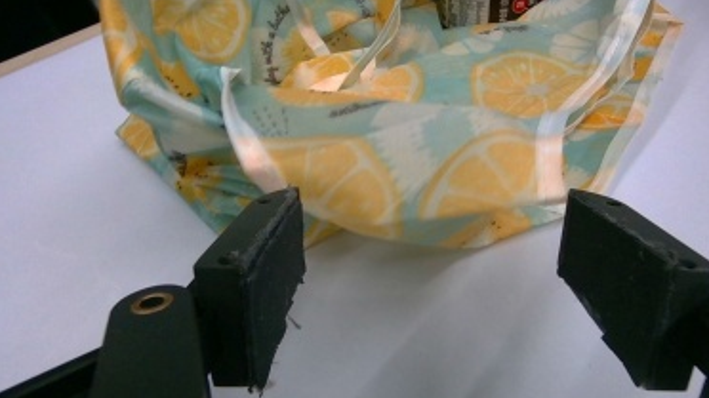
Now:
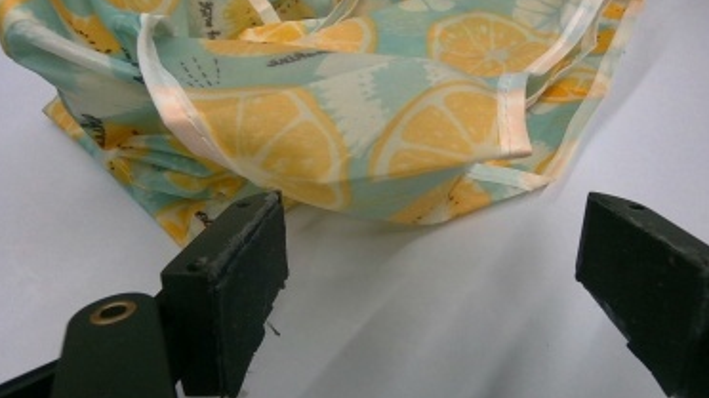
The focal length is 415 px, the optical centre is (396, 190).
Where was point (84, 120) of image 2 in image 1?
[172, 155]
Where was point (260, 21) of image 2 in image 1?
[313, 56]
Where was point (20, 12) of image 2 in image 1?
[135, 71]
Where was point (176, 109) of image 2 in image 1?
[253, 159]
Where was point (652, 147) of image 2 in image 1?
[688, 178]
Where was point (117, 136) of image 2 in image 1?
[195, 166]
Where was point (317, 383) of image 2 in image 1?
[364, 395]
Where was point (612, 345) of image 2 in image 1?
hidden
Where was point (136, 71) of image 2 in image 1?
[221, 121]
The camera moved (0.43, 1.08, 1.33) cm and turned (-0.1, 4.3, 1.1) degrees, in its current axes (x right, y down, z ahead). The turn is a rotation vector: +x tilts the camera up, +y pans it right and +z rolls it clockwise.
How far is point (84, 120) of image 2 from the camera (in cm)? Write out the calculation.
In image 1: (172, 155)
Lens distortion: small
Corrected for the turn = (172, 155) rotated by (0.1, -4.3, -1.1) degrees = (129, 157)
Shift in x = 129 - 84 = 45 px
Pixels from centre = 129 - 396 = -267 px
Depth = (focal length * move right - pixels from centre * move ahead) / shift = (415 * 0.43 - (-267) * 1.33) / 45 = (178.45 - (-355.11)) / 45 = 533.56 / 45 = 11.9 cm
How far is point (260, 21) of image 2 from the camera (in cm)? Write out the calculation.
In image 1: (313, 56)
Lens distortion: small
Corrected for the turn = (313, 56) rotated by (0.1, -4.3, -1.1) degrees = (277, 55)
Shift in y = 55 - 21 = 34 px
Pixels from centre = 55 - 190 = -135 px
Depth = (focal length * move down - pixels from centre * move ahead) / shift = (415 * 1.08 - (-135) * 1.33) / 34 = (448.2 - (-179.55)) / 34 = 627.75 / 34 = 18.5 cm
